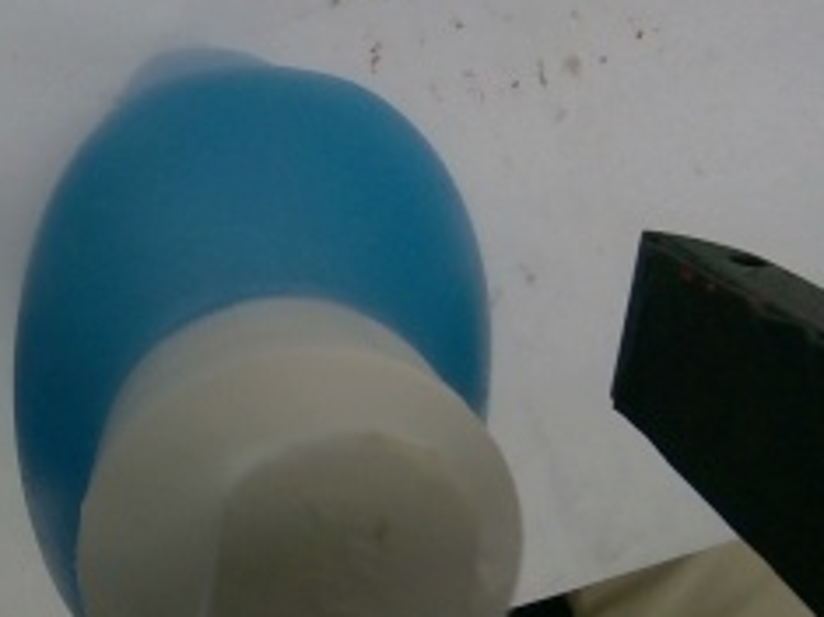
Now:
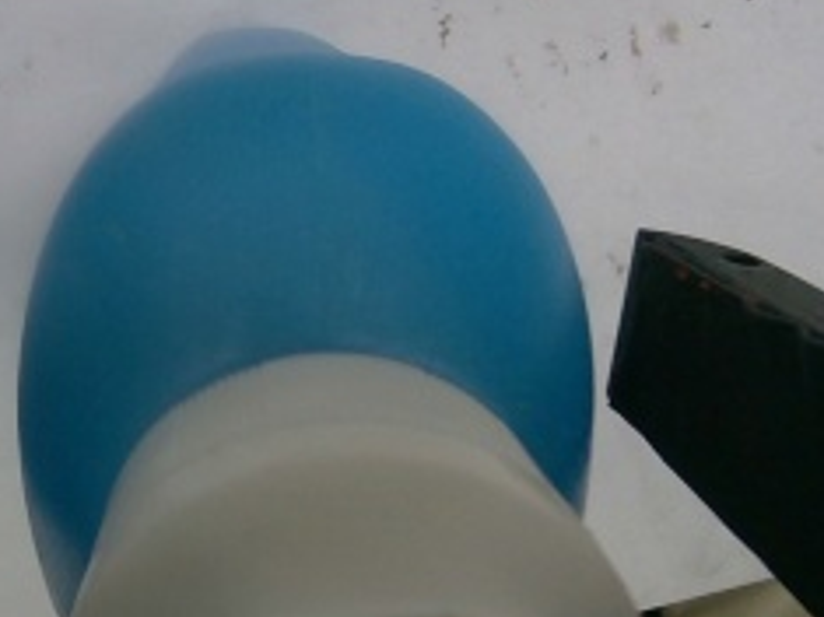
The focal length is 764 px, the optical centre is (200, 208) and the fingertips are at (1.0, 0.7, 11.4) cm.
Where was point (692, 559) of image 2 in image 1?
[594, 545]
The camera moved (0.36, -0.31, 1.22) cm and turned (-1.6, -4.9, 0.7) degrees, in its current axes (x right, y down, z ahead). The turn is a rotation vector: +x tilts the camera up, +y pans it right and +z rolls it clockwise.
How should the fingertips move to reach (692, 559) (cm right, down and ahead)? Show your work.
In image 1: (594, 545)
Lens distortion: small
Without the rotation = (594, 545) rotated by (1.6, 4.9, -0.7) degrees = (679, 530)
Disparity in y = 530 - 559 = -29 px
Pixels from centre = 530 - 208 = 322 px
Depth = (focal length * move down - pixels from centre * move ahead) / disparity = (764 * (-0.31) - 322 * 1.22) / (-29) = (-236.84 - 392.84) / (-29) = -629.68 / (-29) = 21.7 cm
Right of the camera: about 14.1 cm
Down from the camera: about 10.1 cm
Offset = (right, down, depth) - fingertips = (14.1, 10.1, 21.7) - (1.0, 0.7, 11.4) = (13.1, 9.4, 10.3) cm
Between the fingers? no
